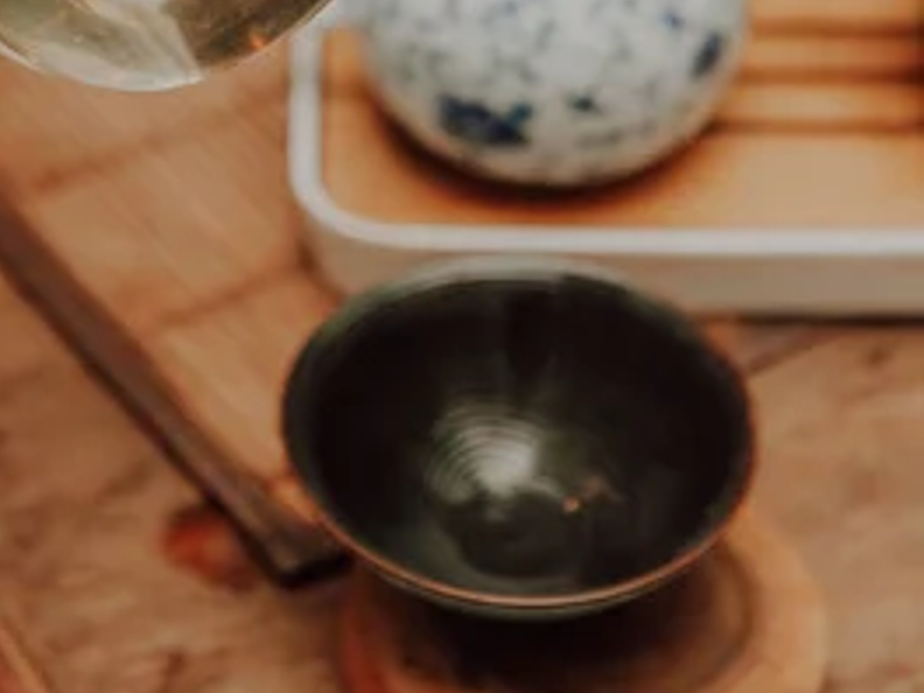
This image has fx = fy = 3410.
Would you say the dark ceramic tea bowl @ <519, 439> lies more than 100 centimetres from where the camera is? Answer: Nope
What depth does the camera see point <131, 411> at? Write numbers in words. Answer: Sixty-seven centimetres
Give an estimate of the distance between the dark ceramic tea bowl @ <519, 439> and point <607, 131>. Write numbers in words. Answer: Seven centimetres
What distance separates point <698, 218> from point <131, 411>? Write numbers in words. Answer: Twelve centimetres
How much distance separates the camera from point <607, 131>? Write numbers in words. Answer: Sixty-eight centimetres
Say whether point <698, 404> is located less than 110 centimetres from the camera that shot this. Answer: Yep
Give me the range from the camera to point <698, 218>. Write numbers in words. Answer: Sixty-nine centimetres
